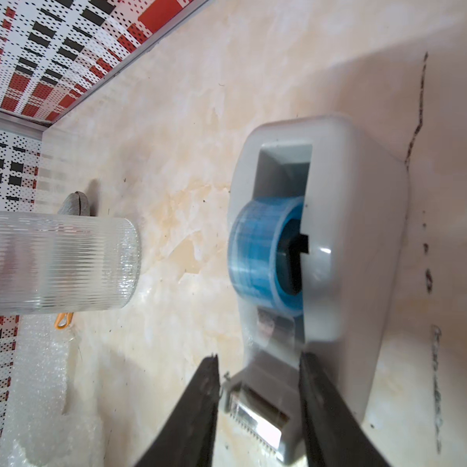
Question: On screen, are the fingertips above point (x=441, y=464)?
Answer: yes

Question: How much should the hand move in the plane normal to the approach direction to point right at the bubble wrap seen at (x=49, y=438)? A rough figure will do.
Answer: 8 inches to the left / 7 inches down

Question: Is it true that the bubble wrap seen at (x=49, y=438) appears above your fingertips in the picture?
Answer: no

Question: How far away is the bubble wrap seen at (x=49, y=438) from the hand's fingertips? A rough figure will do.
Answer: 11 inches

